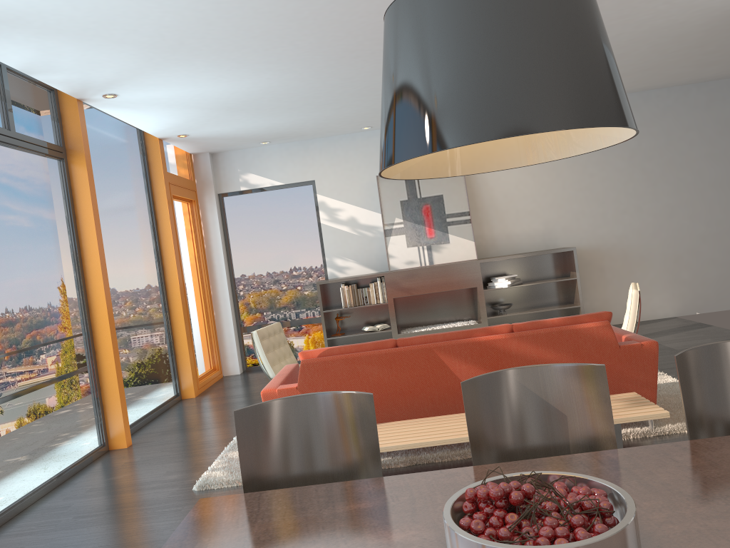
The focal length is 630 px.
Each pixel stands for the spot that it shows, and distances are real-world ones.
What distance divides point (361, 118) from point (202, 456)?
4644 millimetres

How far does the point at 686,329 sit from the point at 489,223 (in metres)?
2.82

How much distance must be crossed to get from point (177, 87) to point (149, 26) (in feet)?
4.77

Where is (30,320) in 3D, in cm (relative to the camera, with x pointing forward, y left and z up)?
(480, 254, -40)

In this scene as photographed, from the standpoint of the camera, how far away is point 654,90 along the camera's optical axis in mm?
8695

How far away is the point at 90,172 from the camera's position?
224 inches

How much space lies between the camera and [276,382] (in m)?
4.36

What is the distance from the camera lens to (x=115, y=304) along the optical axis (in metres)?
6.26

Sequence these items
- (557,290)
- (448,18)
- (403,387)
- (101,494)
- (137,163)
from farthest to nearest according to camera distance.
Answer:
(557,290) > (137,163) > (101,494) > (403,387) > (448,18)

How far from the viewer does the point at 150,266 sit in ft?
23.9

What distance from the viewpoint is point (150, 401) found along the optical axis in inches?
267

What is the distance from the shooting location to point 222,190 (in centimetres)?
900

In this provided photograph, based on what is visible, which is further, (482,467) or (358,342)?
(358,342)

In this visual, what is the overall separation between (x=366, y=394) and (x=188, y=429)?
4.41 m

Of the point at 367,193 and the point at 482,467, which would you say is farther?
the point at 367,193

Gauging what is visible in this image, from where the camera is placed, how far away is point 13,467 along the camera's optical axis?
4.36 m

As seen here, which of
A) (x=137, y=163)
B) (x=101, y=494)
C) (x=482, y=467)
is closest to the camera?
(x=482, y=467)

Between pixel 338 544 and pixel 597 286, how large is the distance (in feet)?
26.0

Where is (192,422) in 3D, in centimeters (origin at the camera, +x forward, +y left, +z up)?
(632, 172, -154)

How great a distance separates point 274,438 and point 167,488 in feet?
8.65

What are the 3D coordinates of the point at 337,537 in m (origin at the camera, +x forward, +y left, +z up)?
(1.64, 0.07, -0.70)

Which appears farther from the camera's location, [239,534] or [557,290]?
[557,290]

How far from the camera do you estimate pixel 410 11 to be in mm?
1275
